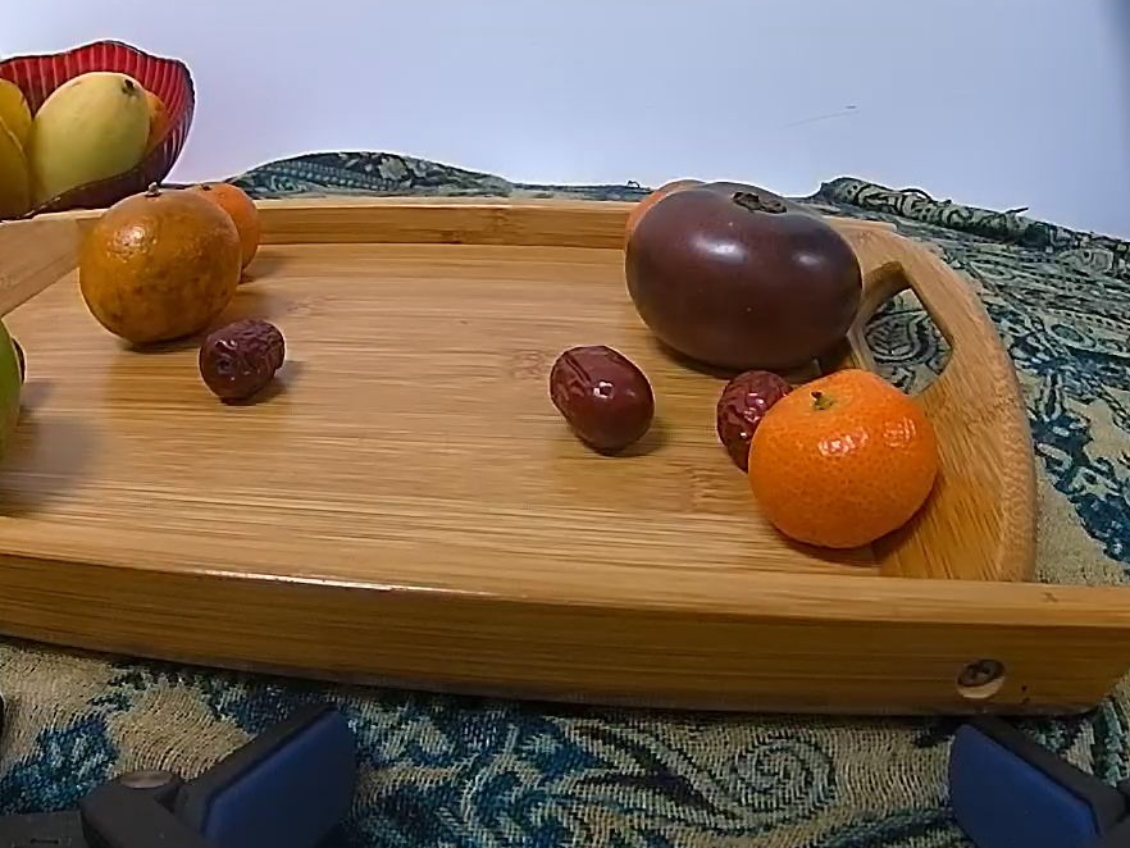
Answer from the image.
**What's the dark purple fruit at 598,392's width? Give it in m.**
0.020 m.

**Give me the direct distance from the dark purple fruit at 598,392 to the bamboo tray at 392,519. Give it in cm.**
5.3 cm.

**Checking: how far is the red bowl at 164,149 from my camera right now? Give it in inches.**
19.8 in.

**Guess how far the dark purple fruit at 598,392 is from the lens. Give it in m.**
0.209 m.

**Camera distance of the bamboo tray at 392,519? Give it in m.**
0.190 m.

